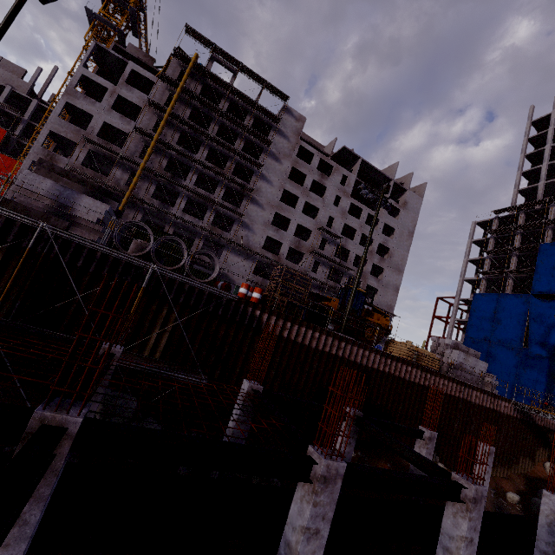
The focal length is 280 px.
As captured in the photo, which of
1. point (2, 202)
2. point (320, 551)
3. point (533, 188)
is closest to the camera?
point (320, 551)

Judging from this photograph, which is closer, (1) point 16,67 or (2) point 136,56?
(2) point 136,56

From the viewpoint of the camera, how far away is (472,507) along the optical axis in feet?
24.0

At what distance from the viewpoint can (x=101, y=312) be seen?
4.25 m

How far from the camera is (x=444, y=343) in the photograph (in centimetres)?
2359

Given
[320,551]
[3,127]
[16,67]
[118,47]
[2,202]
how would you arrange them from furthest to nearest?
[16,67] → [3,127] → [118,47] → [2,202] → [320,551]

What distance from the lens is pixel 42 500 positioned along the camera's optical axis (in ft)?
12.6

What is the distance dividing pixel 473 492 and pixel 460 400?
1695 centimetres

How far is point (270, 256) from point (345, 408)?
35950 millimetres

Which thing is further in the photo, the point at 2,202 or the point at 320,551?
the point at 2,202

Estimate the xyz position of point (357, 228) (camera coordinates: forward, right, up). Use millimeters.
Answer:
(48031, 13884, 8481)

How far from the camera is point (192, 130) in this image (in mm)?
37594

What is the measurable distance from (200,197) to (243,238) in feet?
25.8

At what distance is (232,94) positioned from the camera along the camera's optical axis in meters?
39.6

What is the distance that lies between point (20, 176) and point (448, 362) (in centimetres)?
3082

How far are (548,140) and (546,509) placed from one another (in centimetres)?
6837

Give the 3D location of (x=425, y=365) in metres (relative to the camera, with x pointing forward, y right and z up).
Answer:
(21.38, 11.39, -6.78)

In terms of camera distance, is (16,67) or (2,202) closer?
(2,202)

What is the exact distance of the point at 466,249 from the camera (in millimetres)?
53844

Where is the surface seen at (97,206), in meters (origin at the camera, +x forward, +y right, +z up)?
(15.16, -9.83, 3.86)

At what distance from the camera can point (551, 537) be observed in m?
9.15

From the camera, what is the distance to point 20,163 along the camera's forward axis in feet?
156

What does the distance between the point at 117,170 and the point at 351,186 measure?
116 ft
